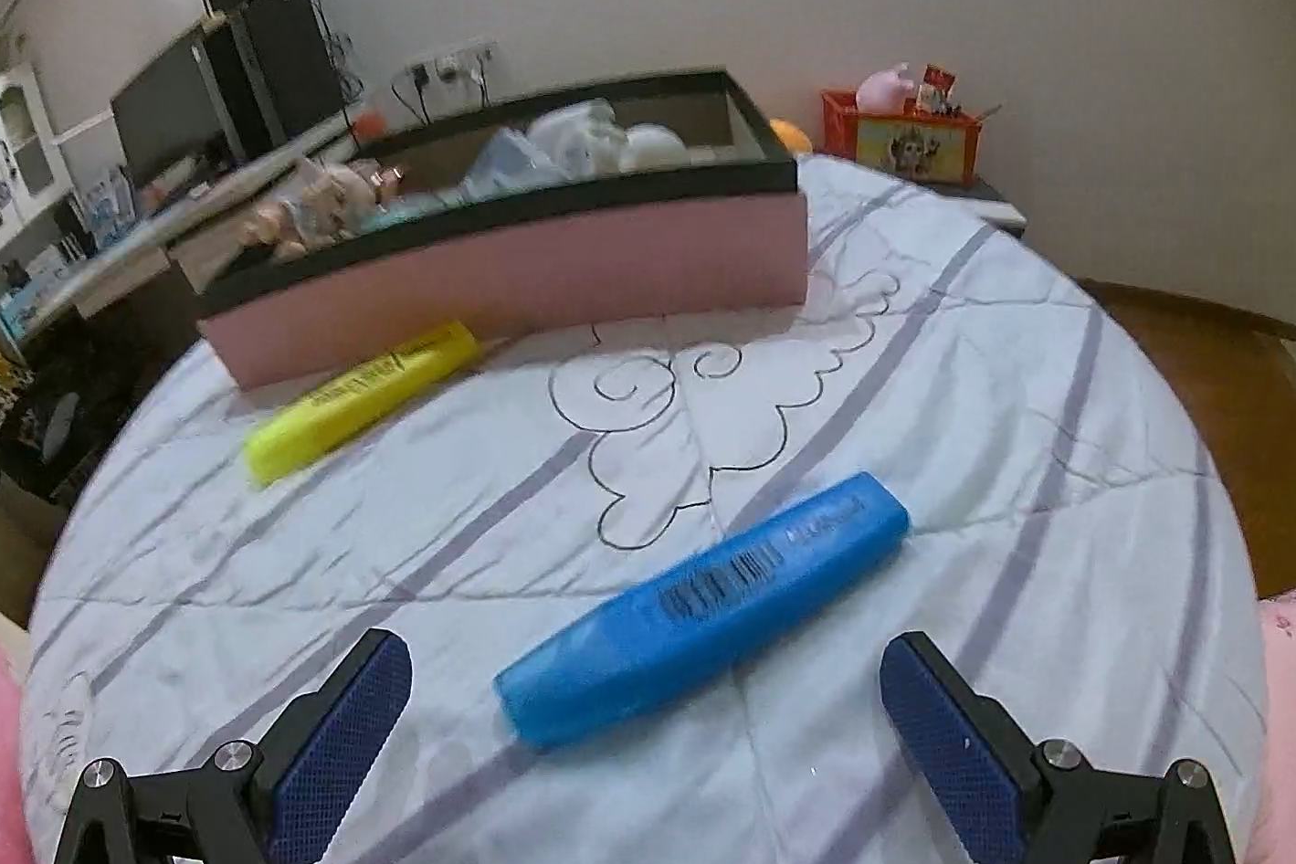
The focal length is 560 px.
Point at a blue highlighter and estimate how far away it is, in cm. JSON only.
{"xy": [680, 627], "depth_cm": 11.2}
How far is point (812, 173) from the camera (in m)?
0.287
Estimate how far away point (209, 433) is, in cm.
21.6
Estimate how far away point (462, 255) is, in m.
0.192
